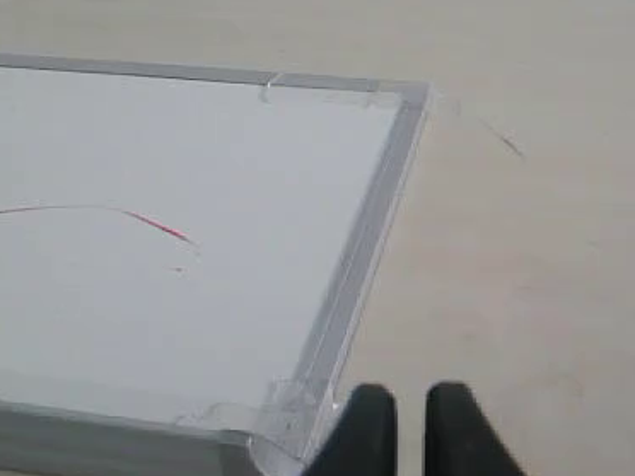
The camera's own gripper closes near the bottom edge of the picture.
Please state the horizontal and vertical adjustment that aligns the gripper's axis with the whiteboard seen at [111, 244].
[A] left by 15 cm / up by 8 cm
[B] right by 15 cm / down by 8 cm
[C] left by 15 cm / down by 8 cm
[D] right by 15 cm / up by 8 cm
C
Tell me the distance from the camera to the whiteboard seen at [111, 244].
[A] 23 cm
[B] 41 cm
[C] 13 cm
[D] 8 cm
B
